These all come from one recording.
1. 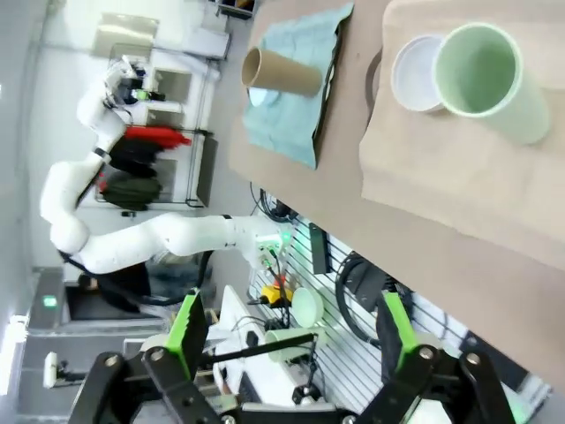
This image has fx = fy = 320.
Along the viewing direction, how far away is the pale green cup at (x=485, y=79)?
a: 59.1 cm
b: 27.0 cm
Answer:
b: 27.0 cm
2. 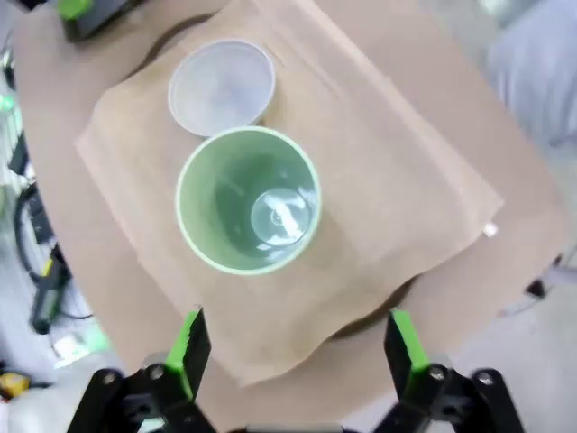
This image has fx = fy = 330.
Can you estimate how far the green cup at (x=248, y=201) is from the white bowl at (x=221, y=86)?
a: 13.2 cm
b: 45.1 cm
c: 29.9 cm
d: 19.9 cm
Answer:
a: 13.2 cm
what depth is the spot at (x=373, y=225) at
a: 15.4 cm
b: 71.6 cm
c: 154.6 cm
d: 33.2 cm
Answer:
d: 33.2 cm
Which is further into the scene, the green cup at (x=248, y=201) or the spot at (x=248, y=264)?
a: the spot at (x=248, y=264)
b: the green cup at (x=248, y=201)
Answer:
b: the green cup at (x=248, y=201)
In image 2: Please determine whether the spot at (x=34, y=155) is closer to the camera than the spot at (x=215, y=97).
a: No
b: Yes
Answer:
a: No
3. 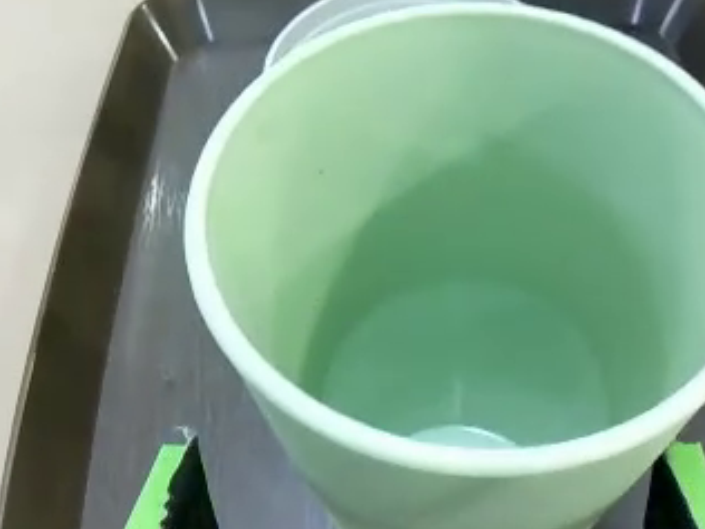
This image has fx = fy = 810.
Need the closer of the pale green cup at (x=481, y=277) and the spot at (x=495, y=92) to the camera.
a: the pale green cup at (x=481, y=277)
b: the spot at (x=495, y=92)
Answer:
b: the spot at (x=495, y=92)
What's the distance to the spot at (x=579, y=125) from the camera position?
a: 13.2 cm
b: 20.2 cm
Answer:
a: 13.2 cm
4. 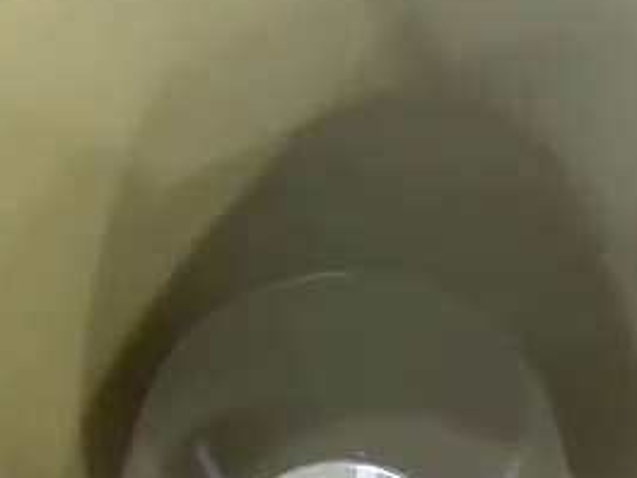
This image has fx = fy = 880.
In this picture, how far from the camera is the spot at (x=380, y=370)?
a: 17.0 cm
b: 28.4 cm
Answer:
a: 17.0 cm
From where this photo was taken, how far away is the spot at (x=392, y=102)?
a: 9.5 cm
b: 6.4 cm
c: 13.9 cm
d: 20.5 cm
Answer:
c: 13.9 cm
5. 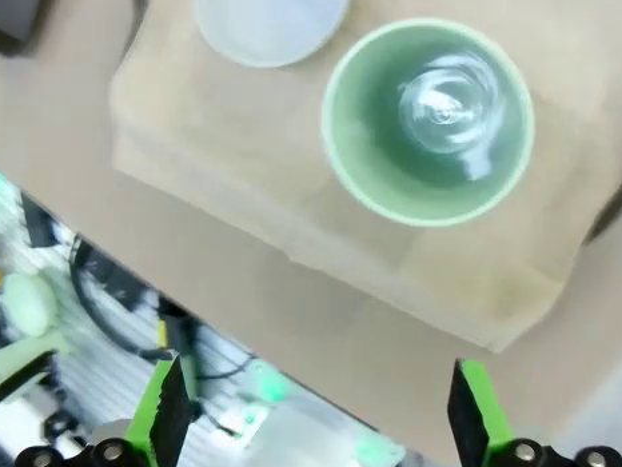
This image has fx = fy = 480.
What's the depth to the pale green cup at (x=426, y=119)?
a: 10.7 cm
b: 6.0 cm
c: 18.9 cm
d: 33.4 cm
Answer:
d: 33.4 cm
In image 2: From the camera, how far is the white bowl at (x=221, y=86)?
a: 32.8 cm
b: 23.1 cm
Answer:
a: 32.8 cm
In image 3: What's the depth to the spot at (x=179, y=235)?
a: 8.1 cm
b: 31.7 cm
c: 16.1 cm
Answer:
b: 31.7 cm
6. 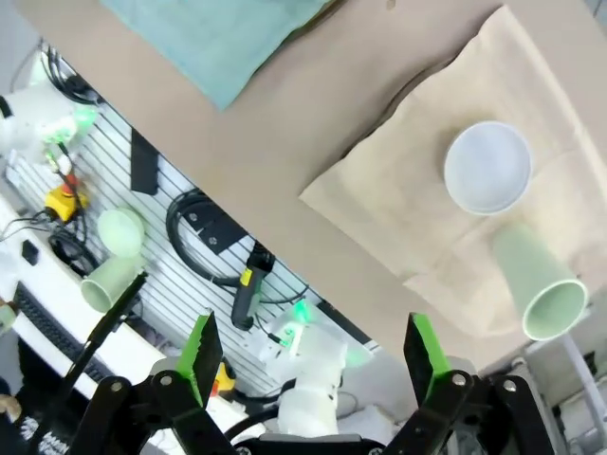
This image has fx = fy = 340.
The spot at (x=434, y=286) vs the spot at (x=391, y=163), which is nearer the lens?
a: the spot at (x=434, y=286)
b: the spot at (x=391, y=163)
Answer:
b: the spot at (x=391, y=163)
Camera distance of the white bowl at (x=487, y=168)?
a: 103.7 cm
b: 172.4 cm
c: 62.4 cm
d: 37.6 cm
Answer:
d: 37.6 cm
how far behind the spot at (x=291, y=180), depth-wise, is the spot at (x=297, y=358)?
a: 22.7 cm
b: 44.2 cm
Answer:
a: 22.7 cm
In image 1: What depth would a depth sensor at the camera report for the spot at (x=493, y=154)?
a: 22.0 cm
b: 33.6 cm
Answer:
b: 33.6 cm
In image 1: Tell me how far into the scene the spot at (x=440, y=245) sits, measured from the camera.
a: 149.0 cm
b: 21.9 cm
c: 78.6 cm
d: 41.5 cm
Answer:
d: 41.5 cm
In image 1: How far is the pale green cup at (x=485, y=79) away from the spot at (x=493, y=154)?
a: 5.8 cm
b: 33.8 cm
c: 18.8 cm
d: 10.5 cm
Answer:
d: 10.5 cm
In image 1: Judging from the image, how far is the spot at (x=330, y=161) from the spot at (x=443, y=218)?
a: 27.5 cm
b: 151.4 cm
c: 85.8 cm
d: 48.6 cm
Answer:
a: 27.5 cm
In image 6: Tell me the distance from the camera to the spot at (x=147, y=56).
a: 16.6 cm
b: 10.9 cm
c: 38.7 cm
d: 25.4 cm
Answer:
c: 38.7 cm
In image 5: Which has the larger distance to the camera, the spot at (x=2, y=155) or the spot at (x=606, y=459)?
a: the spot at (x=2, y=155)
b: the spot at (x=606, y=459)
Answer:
a: the spot at (x=2, y=155)
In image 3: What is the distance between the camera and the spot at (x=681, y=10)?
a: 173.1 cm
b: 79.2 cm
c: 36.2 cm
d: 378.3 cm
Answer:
c: 36.2 cm
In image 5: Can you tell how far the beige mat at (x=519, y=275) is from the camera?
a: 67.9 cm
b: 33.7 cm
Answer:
b: 33.7 cm
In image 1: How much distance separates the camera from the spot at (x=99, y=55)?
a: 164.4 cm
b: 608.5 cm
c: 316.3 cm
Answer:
c: 316.3 cm
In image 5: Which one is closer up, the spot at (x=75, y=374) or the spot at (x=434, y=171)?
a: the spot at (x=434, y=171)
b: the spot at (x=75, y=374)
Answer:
a: the spot at (x=434, y=171)
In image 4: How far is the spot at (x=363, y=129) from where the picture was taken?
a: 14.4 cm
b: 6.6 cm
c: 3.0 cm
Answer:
a: 14.4 cm
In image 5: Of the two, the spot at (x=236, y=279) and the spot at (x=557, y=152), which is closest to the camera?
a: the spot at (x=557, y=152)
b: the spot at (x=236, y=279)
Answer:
a: the spot at (x=557, y=152)
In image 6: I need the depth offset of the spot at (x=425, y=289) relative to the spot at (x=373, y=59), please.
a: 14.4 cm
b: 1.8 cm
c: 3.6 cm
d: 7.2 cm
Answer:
a: 14.4 cm
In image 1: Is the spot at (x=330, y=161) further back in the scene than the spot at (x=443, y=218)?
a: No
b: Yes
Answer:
b: Yes
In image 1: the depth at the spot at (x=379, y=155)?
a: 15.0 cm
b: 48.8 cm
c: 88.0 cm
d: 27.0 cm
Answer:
b: 48.8 cm
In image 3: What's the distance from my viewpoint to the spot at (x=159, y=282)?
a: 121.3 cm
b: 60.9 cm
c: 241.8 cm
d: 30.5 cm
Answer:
d: 30.5 cm
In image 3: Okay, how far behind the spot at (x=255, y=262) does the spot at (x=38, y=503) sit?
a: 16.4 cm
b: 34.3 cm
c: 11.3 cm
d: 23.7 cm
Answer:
c: 11.3 cm
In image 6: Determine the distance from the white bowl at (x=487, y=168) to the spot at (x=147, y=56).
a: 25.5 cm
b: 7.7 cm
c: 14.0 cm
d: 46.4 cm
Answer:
d: 46.4 cm
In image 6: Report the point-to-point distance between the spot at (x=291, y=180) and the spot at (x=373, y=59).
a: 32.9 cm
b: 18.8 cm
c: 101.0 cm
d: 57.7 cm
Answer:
b: 18.8 cm
